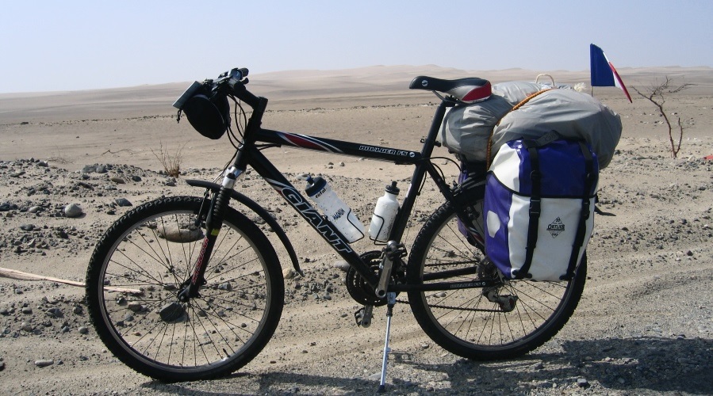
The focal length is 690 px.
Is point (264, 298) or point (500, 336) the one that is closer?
point (500, 336)

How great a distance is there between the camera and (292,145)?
367cm

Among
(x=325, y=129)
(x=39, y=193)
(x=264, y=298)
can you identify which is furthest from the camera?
(x=325, y=129)

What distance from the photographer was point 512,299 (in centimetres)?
409

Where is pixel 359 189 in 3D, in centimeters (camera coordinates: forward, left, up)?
(788, -4, 10)

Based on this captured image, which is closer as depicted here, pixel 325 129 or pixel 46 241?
pixel 46 241

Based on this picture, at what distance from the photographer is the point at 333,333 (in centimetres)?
464

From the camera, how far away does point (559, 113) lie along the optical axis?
3.63m

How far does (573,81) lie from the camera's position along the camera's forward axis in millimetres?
59281

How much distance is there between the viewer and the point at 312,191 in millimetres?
3699

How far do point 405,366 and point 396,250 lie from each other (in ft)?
2.33

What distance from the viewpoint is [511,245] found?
354 cm

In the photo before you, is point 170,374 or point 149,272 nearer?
point 170,374

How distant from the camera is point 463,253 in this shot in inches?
181

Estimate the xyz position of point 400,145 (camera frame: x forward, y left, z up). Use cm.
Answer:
(1589, -101, 122)

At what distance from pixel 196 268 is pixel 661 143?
1329cm

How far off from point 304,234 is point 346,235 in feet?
8.32

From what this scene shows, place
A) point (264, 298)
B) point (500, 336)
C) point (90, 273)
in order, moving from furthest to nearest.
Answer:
point (264, 298), point (500, 336), point (90, 273)

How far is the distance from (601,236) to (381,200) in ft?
11.4

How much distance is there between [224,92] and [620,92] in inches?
1422

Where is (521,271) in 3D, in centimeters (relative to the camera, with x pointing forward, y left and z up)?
(355, -85, -38)

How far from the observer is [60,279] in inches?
206

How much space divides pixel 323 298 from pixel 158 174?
4314mm
